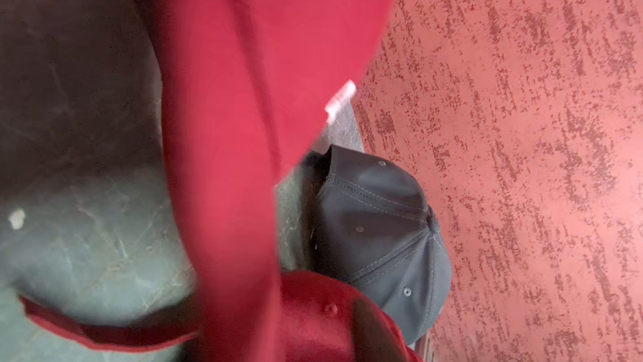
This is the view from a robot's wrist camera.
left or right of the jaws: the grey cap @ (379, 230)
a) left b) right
b
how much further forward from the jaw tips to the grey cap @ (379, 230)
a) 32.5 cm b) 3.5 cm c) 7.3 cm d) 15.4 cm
d
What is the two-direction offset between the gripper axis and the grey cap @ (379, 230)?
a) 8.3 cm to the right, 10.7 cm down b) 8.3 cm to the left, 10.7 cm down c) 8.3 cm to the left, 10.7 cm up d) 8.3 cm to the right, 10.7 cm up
a
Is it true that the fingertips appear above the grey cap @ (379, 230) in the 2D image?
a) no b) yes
a
